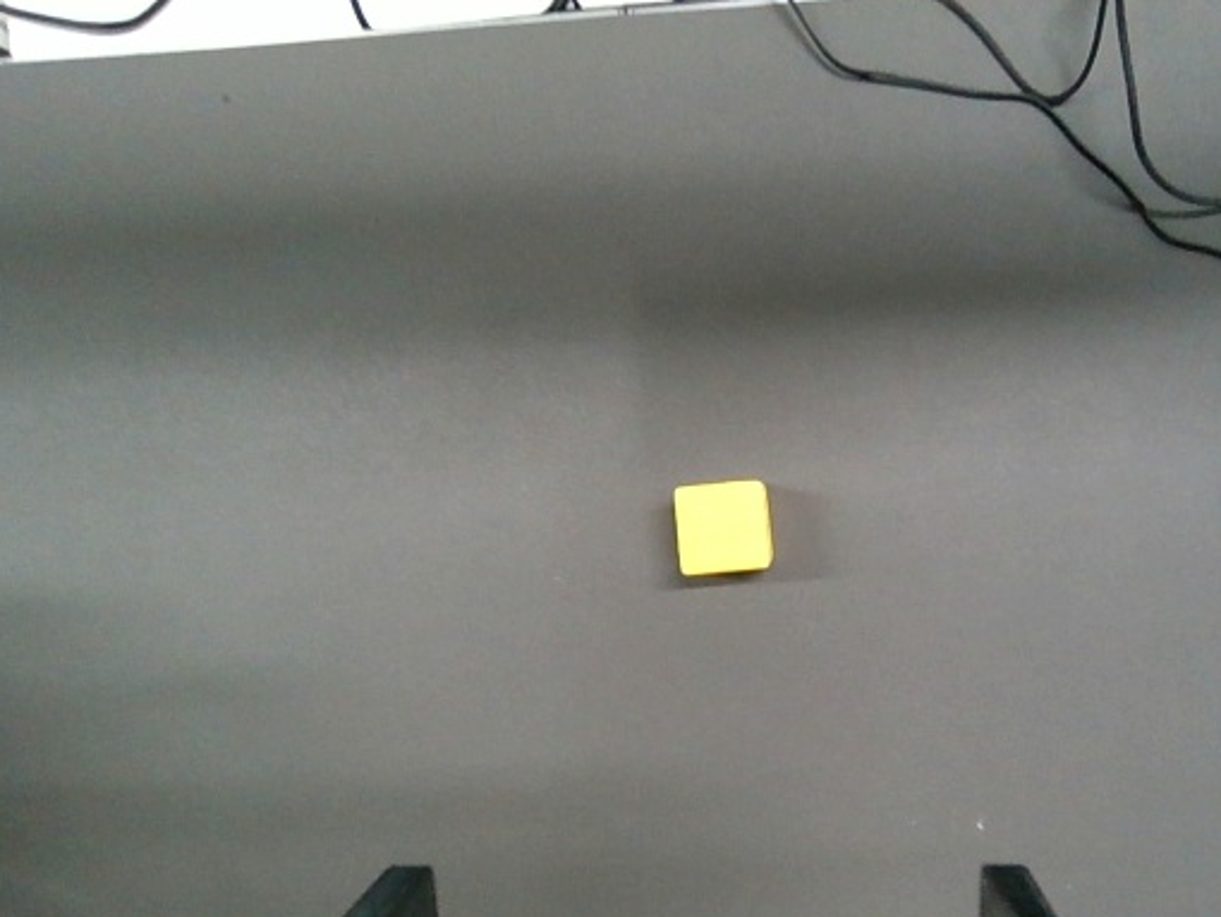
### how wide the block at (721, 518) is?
2.0 in

